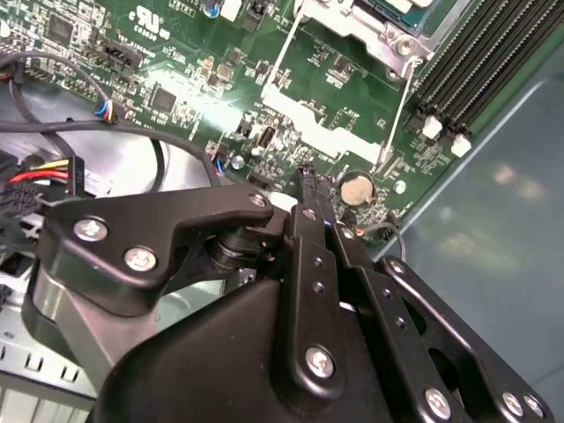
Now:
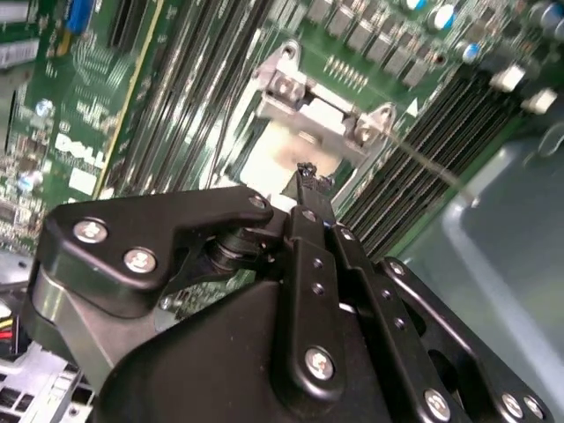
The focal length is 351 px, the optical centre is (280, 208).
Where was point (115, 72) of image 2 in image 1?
out of view
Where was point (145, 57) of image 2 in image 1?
out of view
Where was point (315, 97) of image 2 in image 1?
out of view
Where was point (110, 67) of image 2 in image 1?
out of view
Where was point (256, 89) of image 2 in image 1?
out of view
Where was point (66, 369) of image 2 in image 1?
hidden
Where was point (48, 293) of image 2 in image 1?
on the gripper
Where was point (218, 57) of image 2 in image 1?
out of view
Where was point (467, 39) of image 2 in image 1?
out of view
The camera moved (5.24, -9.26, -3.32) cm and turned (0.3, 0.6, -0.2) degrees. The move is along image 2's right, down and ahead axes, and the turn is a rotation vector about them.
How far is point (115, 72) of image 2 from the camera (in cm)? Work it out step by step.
Same point in image 1: out of view, so can't triangulate
Depth by eye ≈ 16.4 cm
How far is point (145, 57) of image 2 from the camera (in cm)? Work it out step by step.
Same point in image 1: out of view, so can't triangulate
Depth by eye ≈ 13.3 cm
